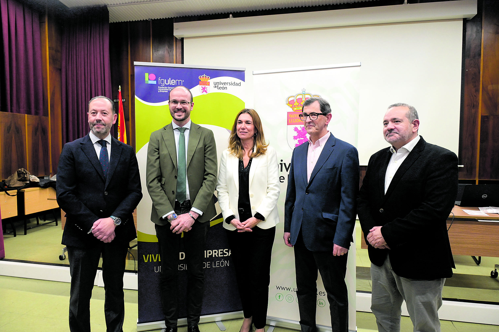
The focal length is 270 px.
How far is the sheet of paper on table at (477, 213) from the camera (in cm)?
283.8
